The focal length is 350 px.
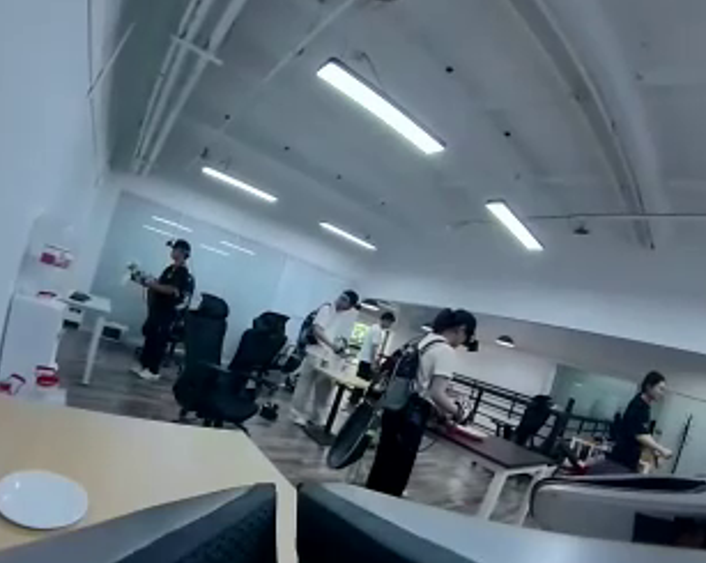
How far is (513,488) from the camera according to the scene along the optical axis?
344.5 centimetres

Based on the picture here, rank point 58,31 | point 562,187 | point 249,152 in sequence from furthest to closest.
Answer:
point 249,152 > point 562,187 > point 58,31

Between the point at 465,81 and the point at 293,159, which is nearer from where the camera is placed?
the point at 465,81

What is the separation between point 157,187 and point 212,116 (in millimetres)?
1281

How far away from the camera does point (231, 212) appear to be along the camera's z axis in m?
4.99

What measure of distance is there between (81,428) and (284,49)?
3.56 meters

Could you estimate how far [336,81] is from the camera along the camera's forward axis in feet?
7.35

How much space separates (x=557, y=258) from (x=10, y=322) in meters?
6.04

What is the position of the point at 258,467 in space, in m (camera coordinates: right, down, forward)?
(-0.228, 0.480, 0.791)

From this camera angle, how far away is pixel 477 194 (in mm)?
4852

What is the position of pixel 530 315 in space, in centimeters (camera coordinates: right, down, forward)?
(257.8, 45.9, 495.3)

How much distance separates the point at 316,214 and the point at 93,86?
4265mm

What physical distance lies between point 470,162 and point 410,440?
11.308 feet

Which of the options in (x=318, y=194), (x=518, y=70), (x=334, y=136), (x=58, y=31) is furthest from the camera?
(x=318, y=194)

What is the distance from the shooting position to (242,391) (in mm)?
2548

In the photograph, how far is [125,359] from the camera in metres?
3.53

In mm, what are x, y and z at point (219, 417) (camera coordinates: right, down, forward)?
(-840, 879, 2012)

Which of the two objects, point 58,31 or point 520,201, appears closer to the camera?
point 58,31

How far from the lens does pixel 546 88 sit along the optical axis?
273.0cm

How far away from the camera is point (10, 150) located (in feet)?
2.62

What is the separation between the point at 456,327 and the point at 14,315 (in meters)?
2.59

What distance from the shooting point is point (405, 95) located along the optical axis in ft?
11.12

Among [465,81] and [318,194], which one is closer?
[465,81]
